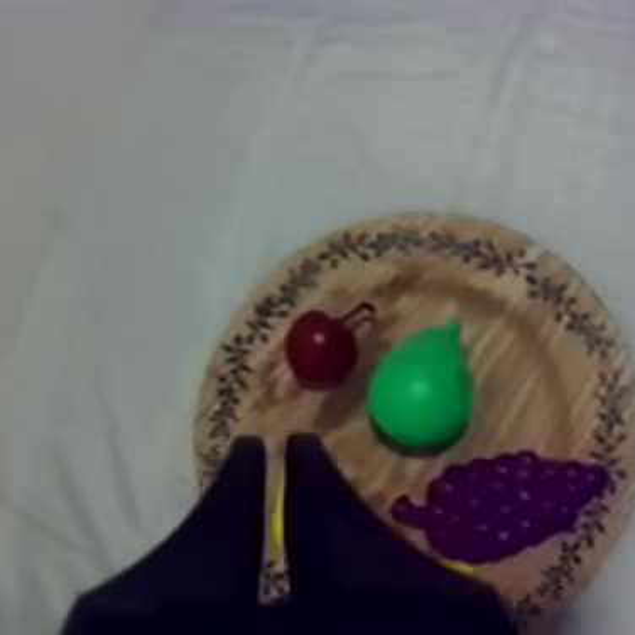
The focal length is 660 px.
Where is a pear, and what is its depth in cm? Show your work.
Position in the image: (419, 389)
Edges: (407, 340), (432, 447)
Size in pixels = √((432 − 407)² + (447 − 340)²) = 110 px
Actual size ≈ 7.0 cm
Depth = focal length × actual size ÷ size in pixels = 660 × 7.0 ÷ 110 = 42.0 cm
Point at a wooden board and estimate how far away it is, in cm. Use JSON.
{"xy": [439, 267], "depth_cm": 46.3}
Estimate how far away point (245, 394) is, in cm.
50.2
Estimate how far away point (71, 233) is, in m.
0.629
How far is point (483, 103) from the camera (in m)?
0.486
